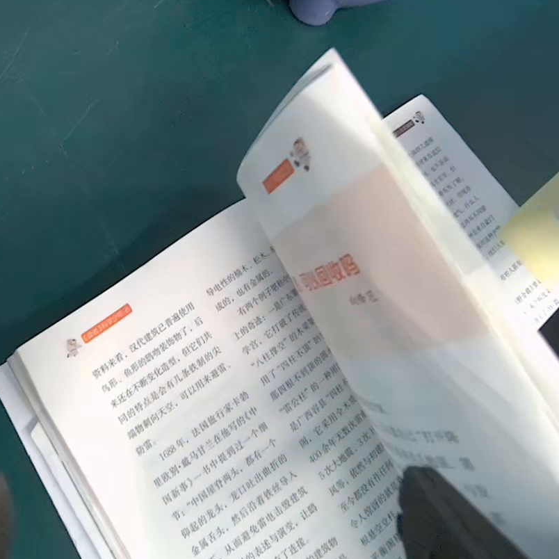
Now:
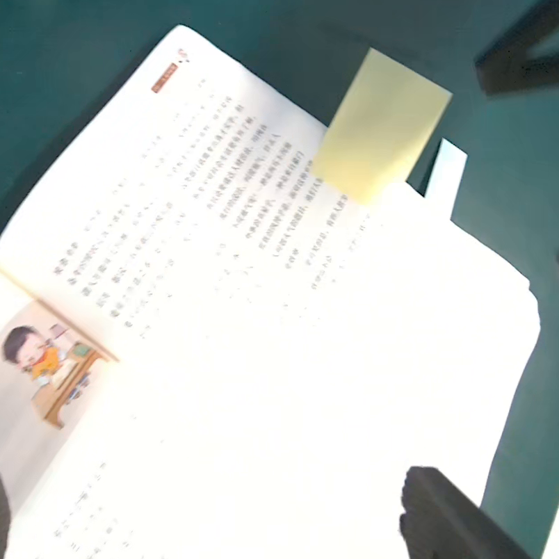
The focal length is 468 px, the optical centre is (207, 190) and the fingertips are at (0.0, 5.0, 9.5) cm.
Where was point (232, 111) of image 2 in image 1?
[447, 169]
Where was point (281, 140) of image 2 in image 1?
[479, 203]
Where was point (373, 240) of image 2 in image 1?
[535, 302]
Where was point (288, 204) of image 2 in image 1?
[474, 250]
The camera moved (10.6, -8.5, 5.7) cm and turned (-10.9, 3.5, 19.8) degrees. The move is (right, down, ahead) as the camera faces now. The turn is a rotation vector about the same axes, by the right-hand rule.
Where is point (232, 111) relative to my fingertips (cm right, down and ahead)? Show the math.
Same point in image 1: (447, 169)
Lens distortion: small
Corrected for the turn = (447, 169) rotated by (10.9, -3.5, -19.8) degrees = (385, 4)
Disparity in x = 385 - 232 = 153 px
Pixels from centre = 385 - 207 = 178 px
Depth = (focal length * move right - pixels from centre * move ahead) / disparity = (468 * 10.6 - 178 * 5.7) / 153 = (4960.8 - 1014.6) / 153 = 3946.2 / 153 = 25.8 cm
Right of the camera ~ 1.4 cm
Down from the camera ~ -4.1 cm
Offset = (right, down, depth) - fingertips = (1.4, -4.1, 25.8) - (0.0, 5.0, 9.5) = (1.4, -9.1, 16.3) cm
Is that point where the fingertips would close? no
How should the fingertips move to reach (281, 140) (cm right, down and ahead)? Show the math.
Same point in image 1: (479, 203)
Lens distortion: small
Corrected for the turn = (479, 203) rotated by (10.9, -3.5, -19.8) degrees = (423, 27)
Disparity in x = 423 - 281 = 142 px
Pixels from centre = 423 - 207 = 216 px
Depth = (focal length * move right - pixels from centre * move ahead) / disparity = (468 * 10.6 - 216 * 5.7) / 142 = (4960.8 - 1231.2) / 142 = 3729.6 / 142 = 26.3 cm
Right of the camera ~ 4.1 cm
Down from the camera ~ -2.6 cm
Offset = (right, down, depth) - fingertips = (4.1, -2.6, 26.3) - (0.0, 5.0, 9.5) = (4.1, -7.6, 16.8) cm
Is that point where the fingertips would close? no
